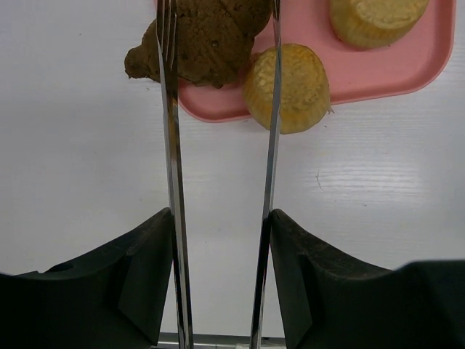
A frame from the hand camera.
If you cut the photo in half but wanted to keep the round yellow bun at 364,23, which half would you keep, left or right?

right

From the wrist camera's view, if the gripper slides right, is it moving toward or away from the round yellow bun?

toward

To move the pink tray at 402,68 farther from the middle of the picture, which way would it have to go, left or right?

right

